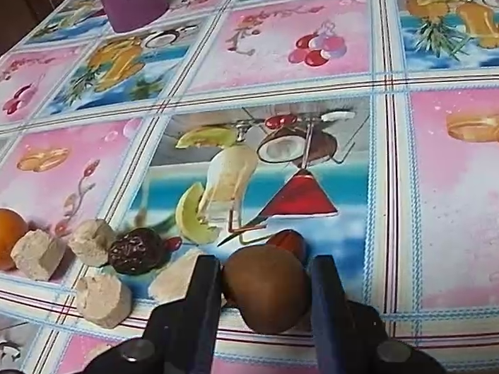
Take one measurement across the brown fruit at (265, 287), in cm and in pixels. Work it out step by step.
Physical size ≈ 2.6 cm
Opposite edges: (260, 244), (272, 334)
Size in pixels = √((272 − 260)² + (334 − 244)²) = 91 px
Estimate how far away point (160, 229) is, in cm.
20.9
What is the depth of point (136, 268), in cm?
18.5
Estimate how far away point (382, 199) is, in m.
0.18
